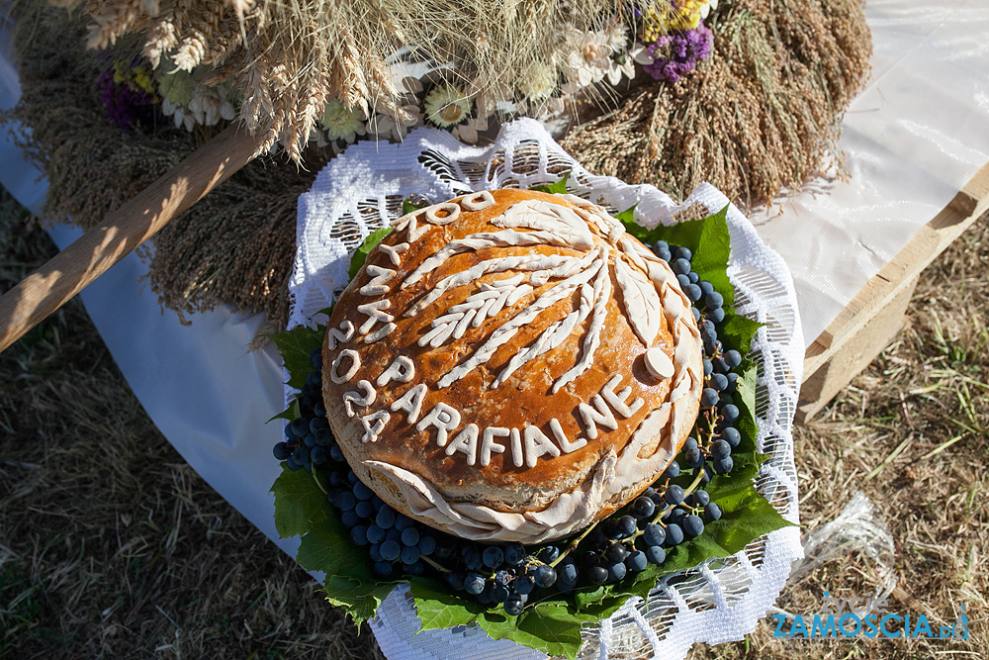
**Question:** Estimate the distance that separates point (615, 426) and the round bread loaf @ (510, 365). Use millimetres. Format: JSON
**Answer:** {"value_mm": 89}

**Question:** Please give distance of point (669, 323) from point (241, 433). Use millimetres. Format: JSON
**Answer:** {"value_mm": 517}

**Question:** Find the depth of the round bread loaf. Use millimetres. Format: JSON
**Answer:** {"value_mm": 680}

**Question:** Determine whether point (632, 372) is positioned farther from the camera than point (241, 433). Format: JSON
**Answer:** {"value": false}

